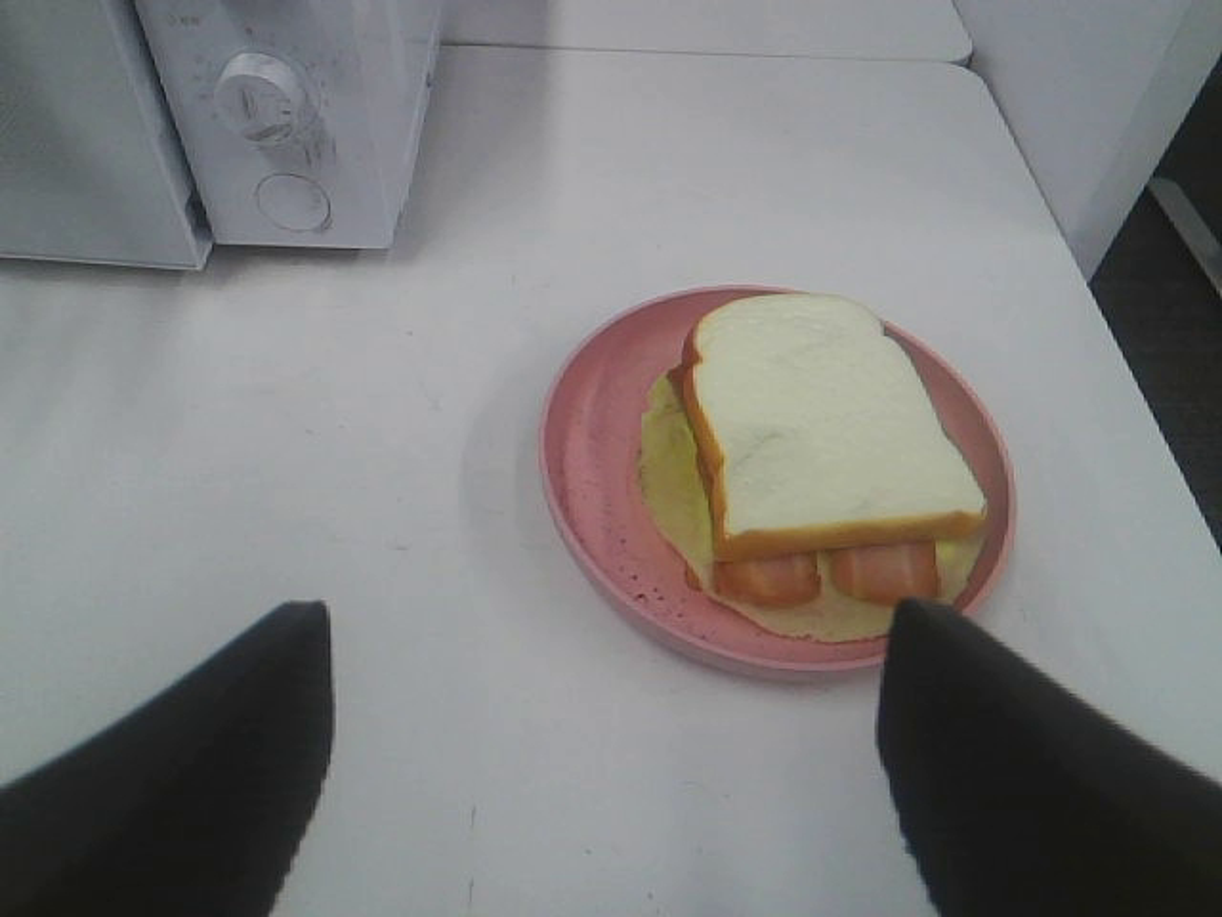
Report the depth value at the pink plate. ~45 centimetres
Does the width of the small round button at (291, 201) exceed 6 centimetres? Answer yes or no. no
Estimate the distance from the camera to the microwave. ~47 centimetres
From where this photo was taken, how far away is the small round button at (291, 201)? ~49 centimetres
